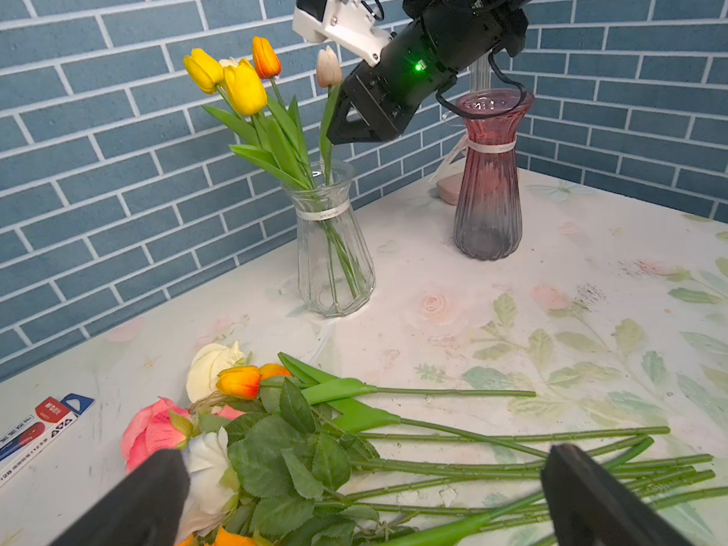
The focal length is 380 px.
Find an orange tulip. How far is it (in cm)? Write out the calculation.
Position in the image: (238, 382)
Edges: (218, 377), (259, 384)
Span in pixels = sqrt((259 - 218)**2 + (384 - 377)**2) = 42 px
Actual span ~ 4.2 cm
Depth = focal length * actual span / span in pixels = 380 * 4.2 / 42 = 38.0 cm
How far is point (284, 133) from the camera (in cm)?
39.7
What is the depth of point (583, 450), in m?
0.341
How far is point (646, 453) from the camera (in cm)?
33.3
